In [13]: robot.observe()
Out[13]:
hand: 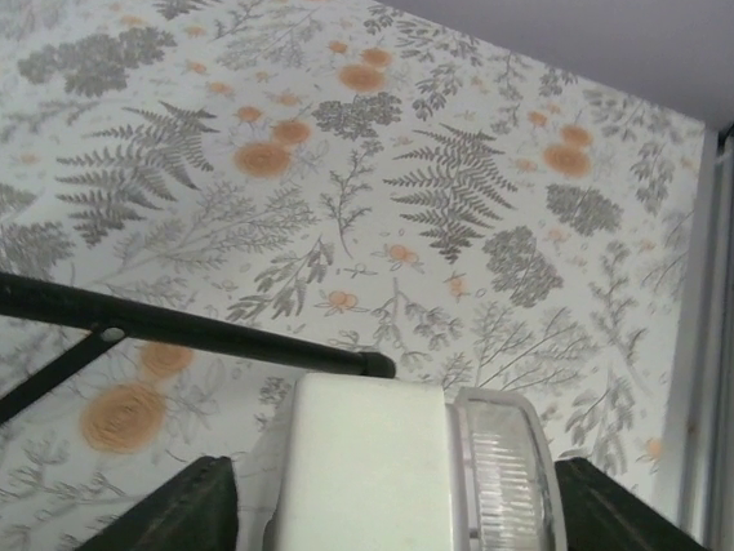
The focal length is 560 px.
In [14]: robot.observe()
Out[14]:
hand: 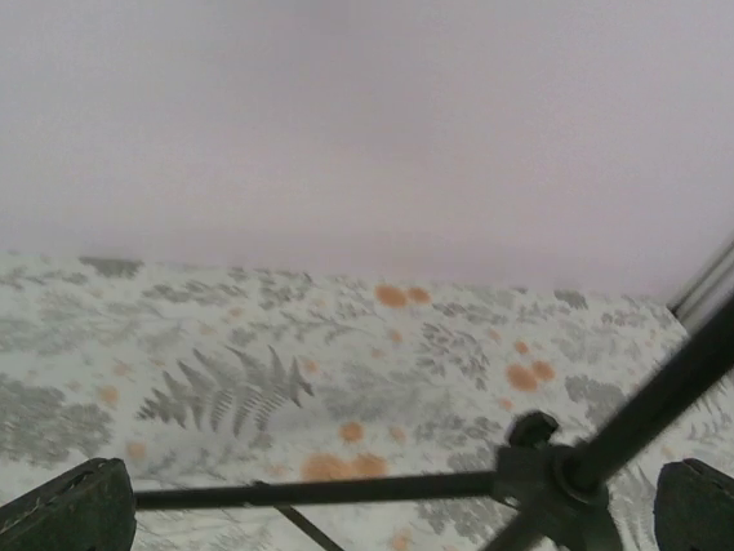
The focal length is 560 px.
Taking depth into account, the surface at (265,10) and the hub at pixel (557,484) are 41.7cm apart.
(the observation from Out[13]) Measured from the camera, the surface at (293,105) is 47.1cm away.
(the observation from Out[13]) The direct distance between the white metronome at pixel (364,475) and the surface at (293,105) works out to 43.1cm.
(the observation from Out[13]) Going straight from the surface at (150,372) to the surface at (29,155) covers 20.3cm.
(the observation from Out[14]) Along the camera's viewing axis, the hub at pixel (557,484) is 23.8cm out.
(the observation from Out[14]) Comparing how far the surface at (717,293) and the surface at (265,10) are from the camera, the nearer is the surface at (265,10).
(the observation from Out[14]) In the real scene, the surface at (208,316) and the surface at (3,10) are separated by 29.6cm, point to point.
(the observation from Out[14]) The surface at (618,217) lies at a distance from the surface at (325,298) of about 41.4cm.
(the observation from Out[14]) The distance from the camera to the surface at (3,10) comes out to 41.7cm.
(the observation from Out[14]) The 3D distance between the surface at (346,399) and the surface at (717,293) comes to 66.6cm.
